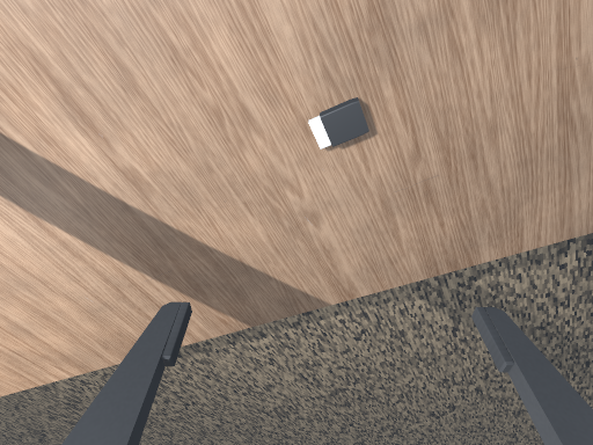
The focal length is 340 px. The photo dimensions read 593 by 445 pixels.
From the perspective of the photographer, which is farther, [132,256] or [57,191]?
[132,256]

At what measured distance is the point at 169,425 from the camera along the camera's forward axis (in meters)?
2.261

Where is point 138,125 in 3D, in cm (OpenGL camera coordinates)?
(-14.3, 8.7, -30.8)

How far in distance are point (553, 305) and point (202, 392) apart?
1822 millimetres

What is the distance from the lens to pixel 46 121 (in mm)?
308

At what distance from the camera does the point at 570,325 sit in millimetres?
1502

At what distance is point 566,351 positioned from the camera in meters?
1.624

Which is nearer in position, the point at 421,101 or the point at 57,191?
the point at 421,101

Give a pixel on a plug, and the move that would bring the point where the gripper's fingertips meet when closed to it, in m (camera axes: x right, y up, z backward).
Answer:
[339,124], offset (0.027, 0.108, -0.194)

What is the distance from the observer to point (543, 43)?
259 millimetres

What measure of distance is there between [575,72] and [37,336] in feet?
2.369

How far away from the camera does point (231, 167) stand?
331mm

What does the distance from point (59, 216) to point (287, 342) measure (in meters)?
1.415

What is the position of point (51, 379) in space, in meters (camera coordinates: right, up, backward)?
(-0.427, -0.274, -0.594)

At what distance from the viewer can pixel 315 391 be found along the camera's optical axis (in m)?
1.923

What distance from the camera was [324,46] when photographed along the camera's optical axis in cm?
26.5

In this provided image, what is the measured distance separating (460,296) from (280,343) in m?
0.840

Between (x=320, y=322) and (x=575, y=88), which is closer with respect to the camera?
(x=575, y=88)
